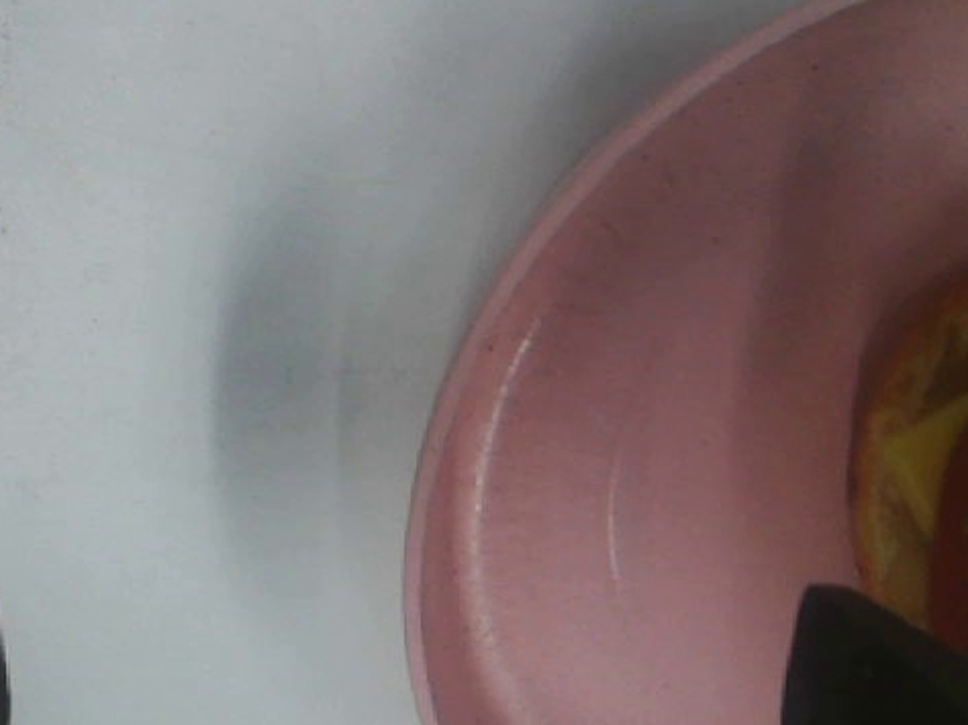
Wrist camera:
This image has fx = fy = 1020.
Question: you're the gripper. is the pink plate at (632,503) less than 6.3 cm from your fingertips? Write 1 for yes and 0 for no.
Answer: 0

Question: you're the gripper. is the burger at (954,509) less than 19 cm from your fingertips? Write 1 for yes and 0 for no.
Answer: 1

